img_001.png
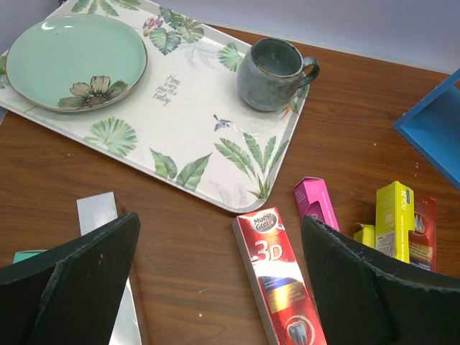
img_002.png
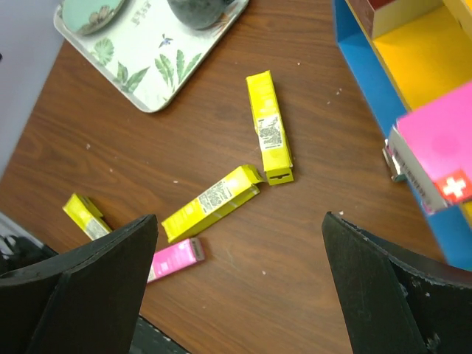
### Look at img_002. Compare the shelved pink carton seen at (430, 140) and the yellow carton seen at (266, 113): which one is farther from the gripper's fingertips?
The yellow carton

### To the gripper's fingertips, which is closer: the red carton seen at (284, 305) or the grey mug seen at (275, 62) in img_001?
The red carton

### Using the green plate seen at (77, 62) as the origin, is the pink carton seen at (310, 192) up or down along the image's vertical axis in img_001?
Down

